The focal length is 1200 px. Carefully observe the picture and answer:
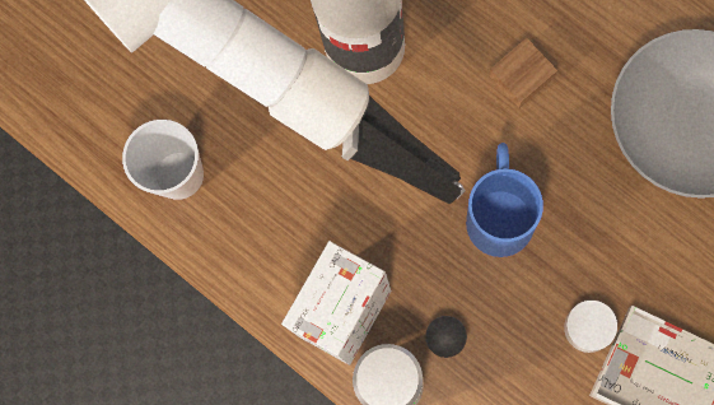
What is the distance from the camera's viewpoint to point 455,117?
51.16 inches

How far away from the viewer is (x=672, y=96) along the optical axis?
4.215 ft

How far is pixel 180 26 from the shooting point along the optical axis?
84.3 centimetres

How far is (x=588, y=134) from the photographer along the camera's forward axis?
50.66 inches

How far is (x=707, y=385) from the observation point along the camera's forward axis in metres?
1.226

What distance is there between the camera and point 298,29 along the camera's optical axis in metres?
1.330

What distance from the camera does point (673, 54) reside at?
4.178 ft

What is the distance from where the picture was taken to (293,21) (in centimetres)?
133.2

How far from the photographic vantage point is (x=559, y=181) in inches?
50.35

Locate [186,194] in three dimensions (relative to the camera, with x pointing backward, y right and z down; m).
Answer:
(-1.275, -0.179, -0.009)

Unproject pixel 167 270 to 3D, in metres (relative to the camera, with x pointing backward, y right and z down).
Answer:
(-2.126, -0.331, 0.119)

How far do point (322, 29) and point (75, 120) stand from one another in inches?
12.44

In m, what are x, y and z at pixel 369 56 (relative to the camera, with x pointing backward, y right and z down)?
(-1.220, 0.013, -0.148)
